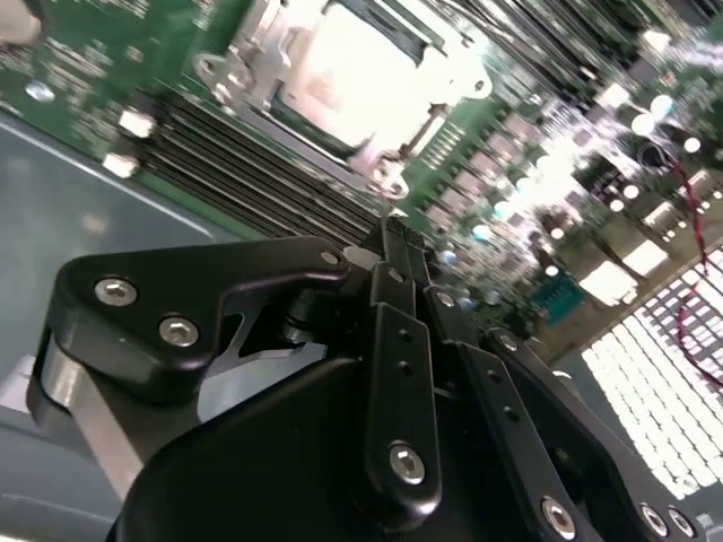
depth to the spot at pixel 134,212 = 20.2cm
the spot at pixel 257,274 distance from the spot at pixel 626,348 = 18.0cm
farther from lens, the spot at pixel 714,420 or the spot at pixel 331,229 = The spot at pixel 331,229
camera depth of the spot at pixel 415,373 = 8.5cm
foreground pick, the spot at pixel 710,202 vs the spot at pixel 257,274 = The spot at pixel 257,274
